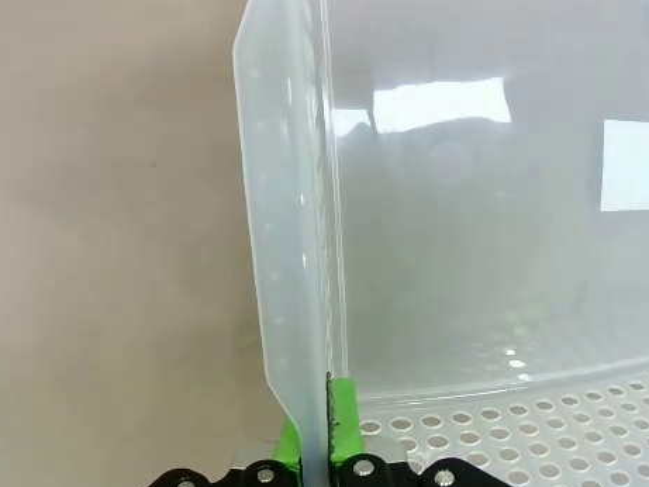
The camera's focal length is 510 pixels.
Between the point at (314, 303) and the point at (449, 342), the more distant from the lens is the point at (449, 342).
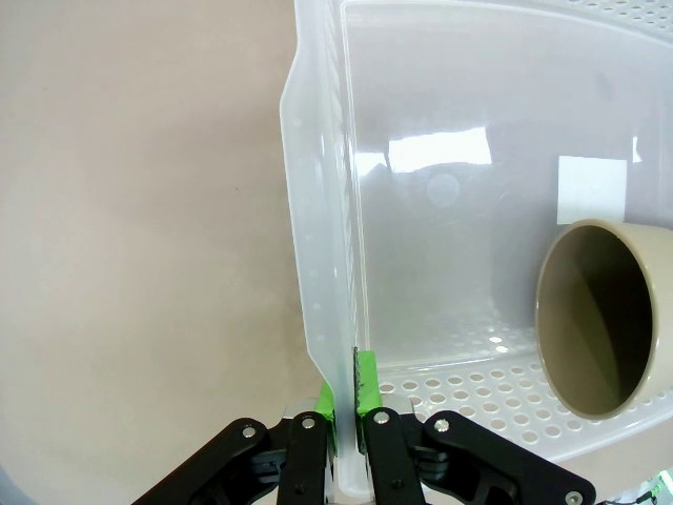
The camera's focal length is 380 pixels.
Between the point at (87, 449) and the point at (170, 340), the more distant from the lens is the point at (87, 449).
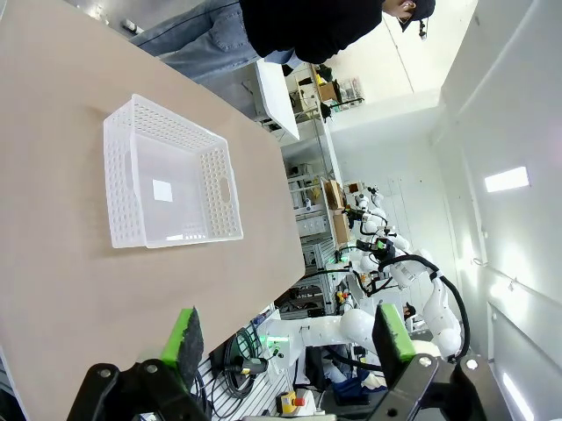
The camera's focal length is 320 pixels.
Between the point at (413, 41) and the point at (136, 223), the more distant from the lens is the point at (413, 41).
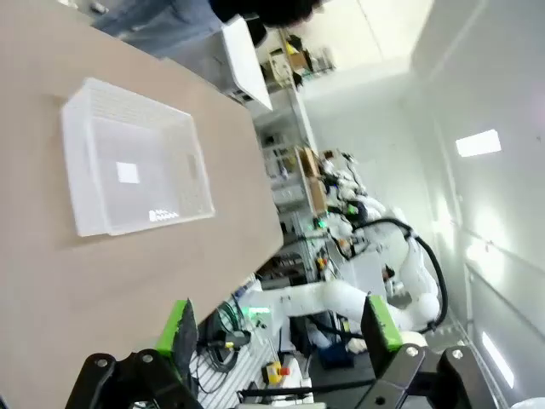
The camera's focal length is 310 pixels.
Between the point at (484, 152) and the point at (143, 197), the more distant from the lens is the point at (484, 152).
